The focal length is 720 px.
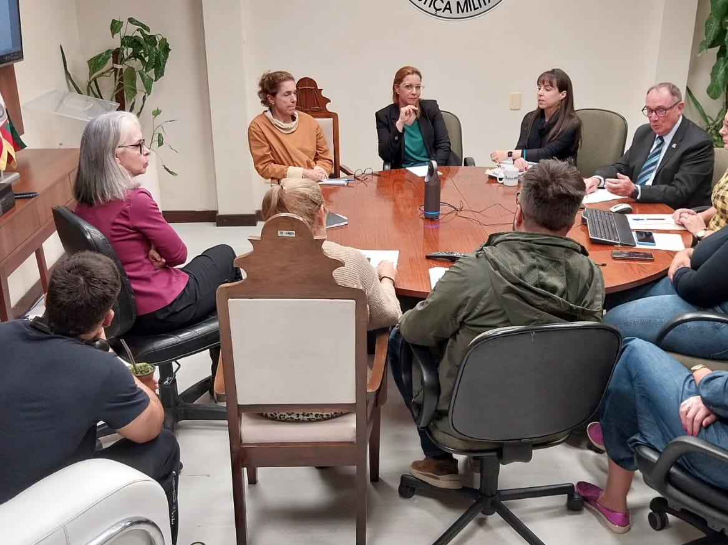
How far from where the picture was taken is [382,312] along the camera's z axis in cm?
221

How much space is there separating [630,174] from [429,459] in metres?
2.09

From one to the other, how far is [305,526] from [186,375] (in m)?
1.21

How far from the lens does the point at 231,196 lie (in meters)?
5.30

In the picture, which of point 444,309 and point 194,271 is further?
point 194,271

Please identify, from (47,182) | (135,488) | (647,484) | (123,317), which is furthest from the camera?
(47,182)

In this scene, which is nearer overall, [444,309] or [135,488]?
[135,488]

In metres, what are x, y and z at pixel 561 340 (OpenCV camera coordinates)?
(0.52, 0.18, 1.87)

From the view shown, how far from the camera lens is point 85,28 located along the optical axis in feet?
16.4

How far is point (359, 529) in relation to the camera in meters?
2.22

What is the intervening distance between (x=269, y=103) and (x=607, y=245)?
1.96m

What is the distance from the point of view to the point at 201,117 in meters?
5.24

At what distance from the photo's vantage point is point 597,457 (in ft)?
8.95

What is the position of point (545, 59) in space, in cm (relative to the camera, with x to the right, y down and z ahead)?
(134, -158, 523)

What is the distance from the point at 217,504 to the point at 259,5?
364 cm

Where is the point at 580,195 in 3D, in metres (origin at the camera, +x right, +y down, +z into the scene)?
(0.62, -0.22, 2.04)

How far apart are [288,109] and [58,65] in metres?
1.81

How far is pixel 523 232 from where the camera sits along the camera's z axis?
6.69 feet

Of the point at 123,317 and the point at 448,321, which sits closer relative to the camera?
the point at 448,321

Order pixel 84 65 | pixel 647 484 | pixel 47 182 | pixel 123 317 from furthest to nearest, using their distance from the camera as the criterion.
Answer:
1. pixel 84 65
2. pixel 47 182
3. pixel 123 317
4. pixel 647 484

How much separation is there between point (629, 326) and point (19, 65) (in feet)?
11.4

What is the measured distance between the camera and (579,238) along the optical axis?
9.75ft

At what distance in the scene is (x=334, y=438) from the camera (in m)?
2.14
